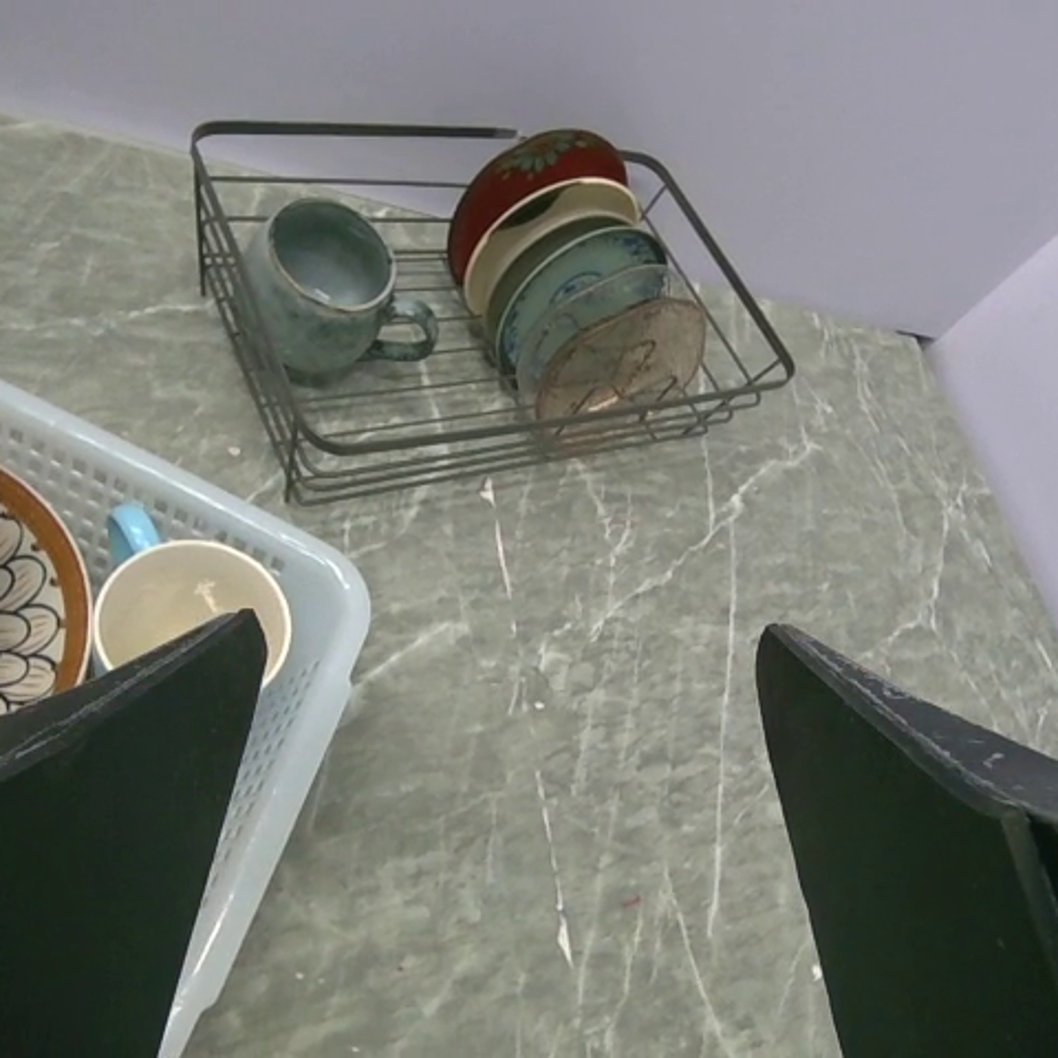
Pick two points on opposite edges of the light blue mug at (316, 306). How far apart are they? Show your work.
Real size ≈ 9.4 cm
Edge pixels: (268, 339), (393, 256)
Apparent size = sqrt((393 - 268)^2 + (339 - 256)^2) = 150 px
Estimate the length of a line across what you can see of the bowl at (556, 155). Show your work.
Real size ≈ 13.6 cm
Edge pixels: (447, 237), (606, 142)
Apparent size = sqrt((606 - 447)^2 + (237 - 142)^2) = 185 px
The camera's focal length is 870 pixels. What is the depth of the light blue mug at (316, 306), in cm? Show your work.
Distance = focal length * real size / apparent size = 870 * 9.4 / 150 = 54.5 cm
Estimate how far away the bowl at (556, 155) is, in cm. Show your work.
Distance = focal length * real size / apparent size = 870 * 13.6 / 185 = 64.0 cm
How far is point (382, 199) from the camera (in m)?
0.73
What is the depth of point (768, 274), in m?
0.90
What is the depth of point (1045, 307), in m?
0.93
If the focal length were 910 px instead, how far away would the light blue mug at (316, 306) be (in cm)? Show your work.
Distance = focal length * real size / apparent size = 910 * 9.4 / 150 = 57.0 cm
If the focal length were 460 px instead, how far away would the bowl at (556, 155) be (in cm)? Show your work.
Distance = focal length * real size / apparent size = 460 * 13.6 / 185 = 33.8 cm
